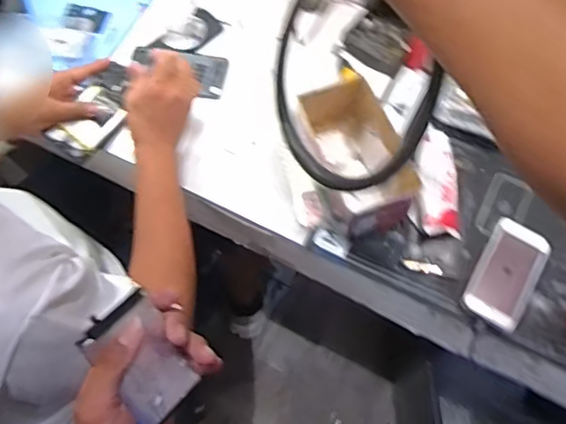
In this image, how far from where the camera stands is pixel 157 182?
74.5 cm

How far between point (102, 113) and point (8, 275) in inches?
15.31

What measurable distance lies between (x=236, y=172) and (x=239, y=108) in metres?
0.106

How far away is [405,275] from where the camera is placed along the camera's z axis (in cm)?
76.1

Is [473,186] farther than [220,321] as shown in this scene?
No

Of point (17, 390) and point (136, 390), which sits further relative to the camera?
point (17, 390)

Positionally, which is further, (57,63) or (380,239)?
(57,63)

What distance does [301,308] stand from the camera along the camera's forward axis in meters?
1.496

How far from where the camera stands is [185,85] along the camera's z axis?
75.3 centimetres

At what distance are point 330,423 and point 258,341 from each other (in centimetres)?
26.9

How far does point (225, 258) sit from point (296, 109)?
531 millimetres

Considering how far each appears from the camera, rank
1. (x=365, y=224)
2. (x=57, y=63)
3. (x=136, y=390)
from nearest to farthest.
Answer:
(x=136, y=390), (x=365, y=224), (x=57, y=63)

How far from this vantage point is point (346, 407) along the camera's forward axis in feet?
4.745

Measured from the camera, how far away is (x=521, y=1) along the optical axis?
11.99 inches

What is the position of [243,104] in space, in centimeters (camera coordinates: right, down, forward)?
(-5.8, -15.7, 86.8)

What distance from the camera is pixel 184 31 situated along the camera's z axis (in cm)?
90.8

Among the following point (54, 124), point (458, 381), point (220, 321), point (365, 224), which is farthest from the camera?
point (220, 321)

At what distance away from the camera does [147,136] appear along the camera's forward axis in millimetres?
738

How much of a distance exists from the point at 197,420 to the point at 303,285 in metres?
0.420

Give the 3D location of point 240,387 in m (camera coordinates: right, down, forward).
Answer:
(-0.105, 0.432, 1.412)

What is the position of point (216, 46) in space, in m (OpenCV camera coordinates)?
(-0.102, -0.251, 0.902)

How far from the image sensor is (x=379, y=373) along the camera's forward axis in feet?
4.738

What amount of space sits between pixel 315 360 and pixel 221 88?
85.2cm
